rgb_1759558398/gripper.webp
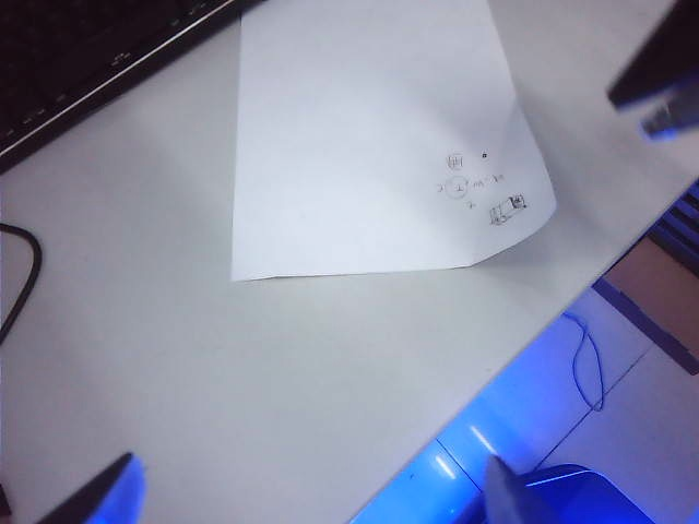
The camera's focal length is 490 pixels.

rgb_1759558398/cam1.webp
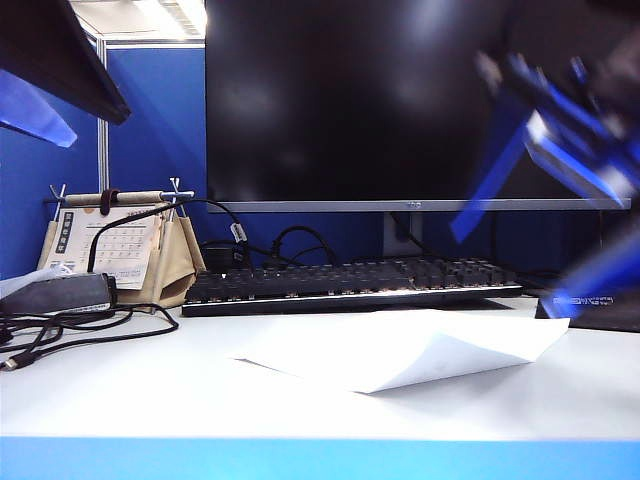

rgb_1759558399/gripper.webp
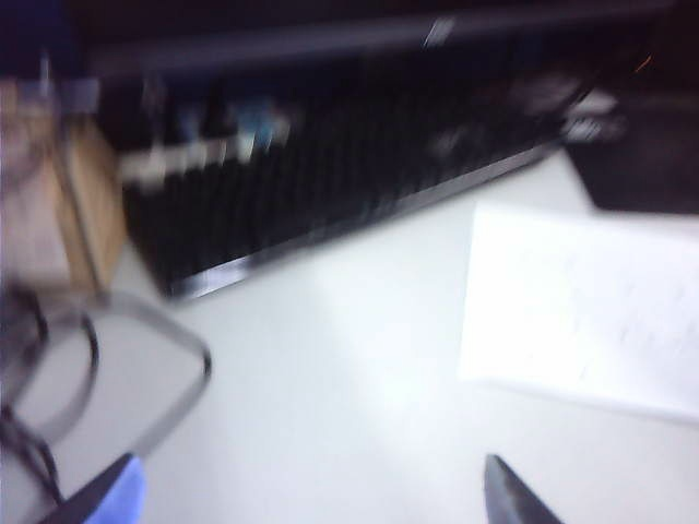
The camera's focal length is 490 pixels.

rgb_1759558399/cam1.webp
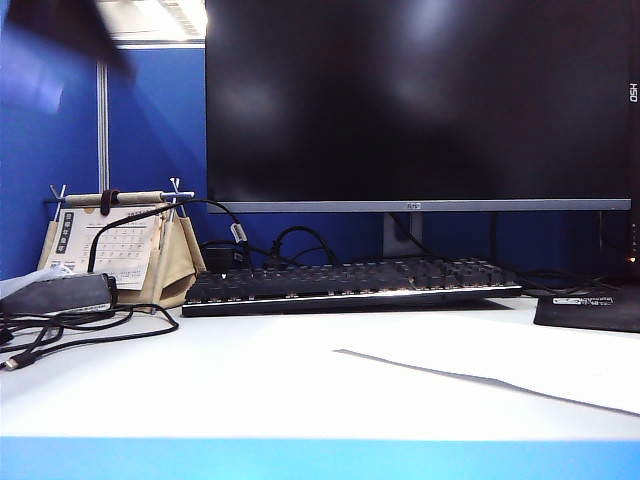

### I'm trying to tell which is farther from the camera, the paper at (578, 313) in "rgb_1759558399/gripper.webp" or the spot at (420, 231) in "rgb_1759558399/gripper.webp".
The spot at (420, 231) in "rgb_1759558399/gripper.webp".

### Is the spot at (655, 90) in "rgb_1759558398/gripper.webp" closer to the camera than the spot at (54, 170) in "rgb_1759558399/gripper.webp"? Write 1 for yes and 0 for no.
1

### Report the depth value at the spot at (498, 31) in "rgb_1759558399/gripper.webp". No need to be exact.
19in.

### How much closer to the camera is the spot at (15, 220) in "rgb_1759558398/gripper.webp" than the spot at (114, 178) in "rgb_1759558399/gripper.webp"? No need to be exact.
4in.

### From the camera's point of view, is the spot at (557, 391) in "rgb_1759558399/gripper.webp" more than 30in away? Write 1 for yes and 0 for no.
0

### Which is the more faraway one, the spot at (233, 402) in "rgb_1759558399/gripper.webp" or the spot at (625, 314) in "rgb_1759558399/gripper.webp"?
The spot at (625, 314) in "rgb_1759558399/gripper.webp".

